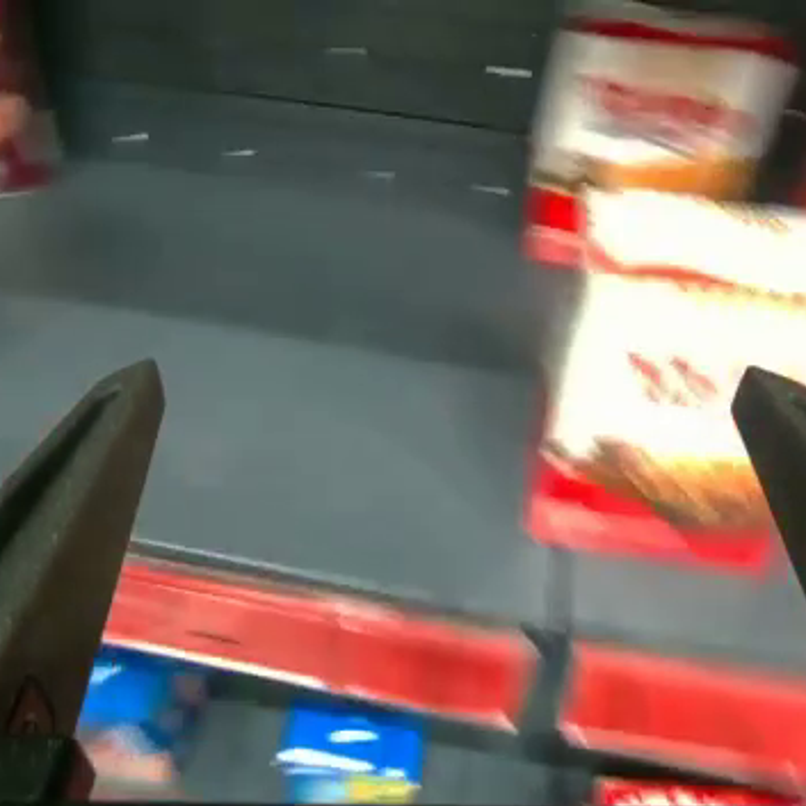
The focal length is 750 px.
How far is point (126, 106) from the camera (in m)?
0.520
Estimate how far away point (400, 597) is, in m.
0.292
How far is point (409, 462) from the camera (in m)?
0.336
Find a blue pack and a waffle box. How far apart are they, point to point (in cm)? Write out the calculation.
Blue pack: at (350, 756), depth: about 51.1 cm
Waffle box: at (681, 309), depth: about 23.2 cm
Gap in the image plane: about 29.4 cm
Depth gap = 51.1 - 23.2 = 27.9 cm
Total distance = sqrt(gap in the image plane^2 + depth gap^2) = sqrt(29.4^2 + 27.9^2) = 40.5 cm
